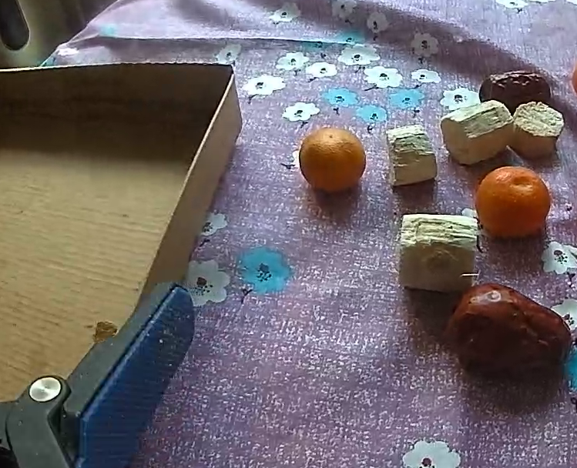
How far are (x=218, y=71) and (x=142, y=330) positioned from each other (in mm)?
180

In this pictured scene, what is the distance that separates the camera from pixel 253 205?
242 mm

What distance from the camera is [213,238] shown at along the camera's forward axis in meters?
0.229

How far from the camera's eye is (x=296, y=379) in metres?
0.181

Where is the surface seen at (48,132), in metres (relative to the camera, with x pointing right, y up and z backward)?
(-0.168, 0.060, -0.291)

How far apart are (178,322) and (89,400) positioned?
3.9 centimetres

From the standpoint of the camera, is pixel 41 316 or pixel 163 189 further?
pixel 163 189

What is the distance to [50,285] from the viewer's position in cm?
21.8

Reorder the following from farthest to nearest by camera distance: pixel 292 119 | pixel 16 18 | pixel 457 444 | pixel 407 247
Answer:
pixel 16 18, pixel 292 119, pixel 407 247, pixel 457 444

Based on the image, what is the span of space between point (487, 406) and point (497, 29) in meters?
0.279

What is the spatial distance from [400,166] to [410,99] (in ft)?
0.259

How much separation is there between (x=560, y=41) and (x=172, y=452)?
355 mm

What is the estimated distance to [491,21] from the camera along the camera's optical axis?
316 millimetres

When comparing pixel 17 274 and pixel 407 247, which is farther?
pixel 17 274

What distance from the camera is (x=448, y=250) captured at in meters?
0.170

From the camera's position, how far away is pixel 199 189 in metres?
0.215

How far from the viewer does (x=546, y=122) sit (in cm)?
22.1

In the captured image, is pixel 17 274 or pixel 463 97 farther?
pixel 463 97

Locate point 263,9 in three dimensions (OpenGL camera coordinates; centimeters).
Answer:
(-2.7, 18.8, -37.2)

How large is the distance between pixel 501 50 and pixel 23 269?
1.025ft

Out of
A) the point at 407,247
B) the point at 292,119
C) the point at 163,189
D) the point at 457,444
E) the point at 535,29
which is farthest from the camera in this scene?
the point at 535,29

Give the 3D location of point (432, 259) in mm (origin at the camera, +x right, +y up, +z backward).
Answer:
(54, -10, -173)

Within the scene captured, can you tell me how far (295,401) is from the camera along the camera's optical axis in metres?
0.177
